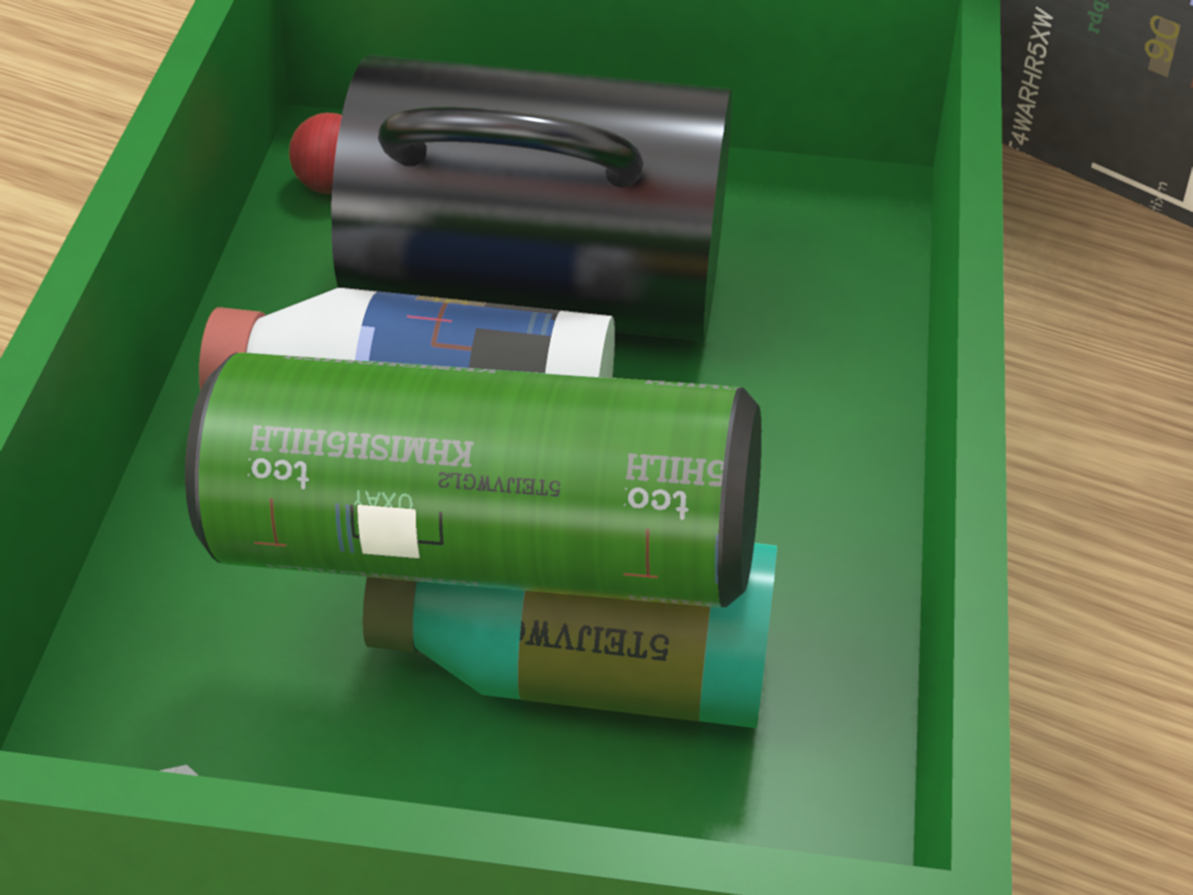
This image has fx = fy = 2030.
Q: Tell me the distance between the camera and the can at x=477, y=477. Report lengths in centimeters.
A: Approximately 47.0 cm.
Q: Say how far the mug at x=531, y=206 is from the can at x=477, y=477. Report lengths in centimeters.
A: Approximately 15.3 cm.
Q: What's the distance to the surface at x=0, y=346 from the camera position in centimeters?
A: Approximately 64.6 cm.
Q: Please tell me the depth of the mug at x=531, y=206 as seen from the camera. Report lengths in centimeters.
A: Approximately 60.0 cm.
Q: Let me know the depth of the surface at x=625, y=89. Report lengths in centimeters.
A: Approximately 61.5 cm.
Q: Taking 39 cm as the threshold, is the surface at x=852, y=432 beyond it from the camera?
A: Yes.
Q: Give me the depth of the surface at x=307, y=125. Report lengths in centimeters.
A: Approximately 68.9 cm.
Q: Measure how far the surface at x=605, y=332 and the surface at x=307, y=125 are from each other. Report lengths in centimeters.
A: Approximately 16.9 cm.
